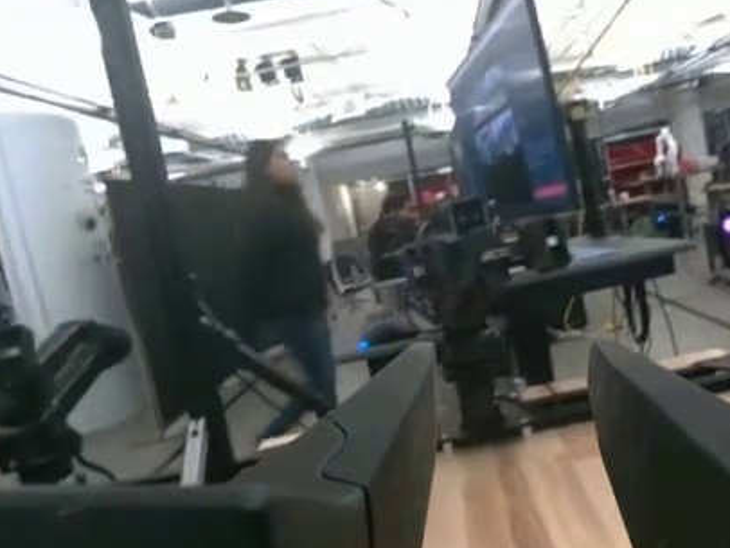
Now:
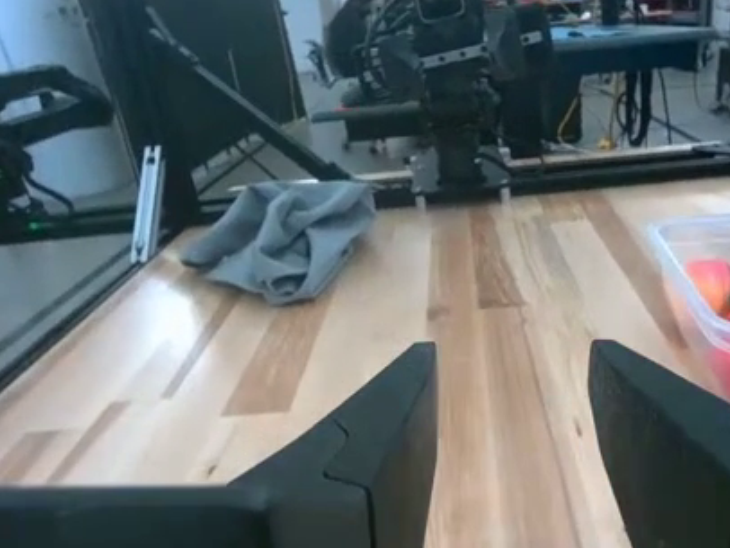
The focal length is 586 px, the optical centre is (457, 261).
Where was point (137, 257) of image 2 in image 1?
hidden
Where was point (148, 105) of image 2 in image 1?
[194, 383]
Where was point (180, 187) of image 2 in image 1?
[220, 456]
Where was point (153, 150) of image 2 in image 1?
[197, 422]
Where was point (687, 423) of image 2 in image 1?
on the gripper
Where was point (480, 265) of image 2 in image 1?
[514, 519]
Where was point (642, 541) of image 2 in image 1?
on the gripper
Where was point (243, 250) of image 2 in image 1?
hidden
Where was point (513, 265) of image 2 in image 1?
[545, 517]
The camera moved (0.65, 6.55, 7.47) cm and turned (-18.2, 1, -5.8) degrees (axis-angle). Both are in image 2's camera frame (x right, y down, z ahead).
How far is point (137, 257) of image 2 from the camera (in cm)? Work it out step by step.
Match in image 1: hidden, so can't triangulate
Depth: about 65.4 cm
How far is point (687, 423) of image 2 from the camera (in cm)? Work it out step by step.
Match in image 1: it moves with the camera, so can't triangulate
Depth: about 7.1 cm
